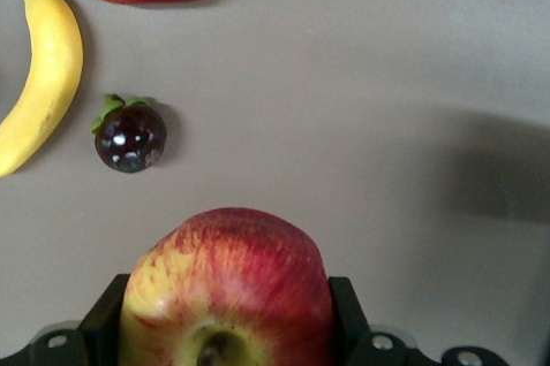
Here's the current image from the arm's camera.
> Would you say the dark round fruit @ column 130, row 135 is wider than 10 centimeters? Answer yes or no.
no
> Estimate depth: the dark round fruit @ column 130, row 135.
363 millimeters
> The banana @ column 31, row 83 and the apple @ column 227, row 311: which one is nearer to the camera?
the apple
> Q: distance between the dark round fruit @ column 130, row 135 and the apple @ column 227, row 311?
261 millimeters
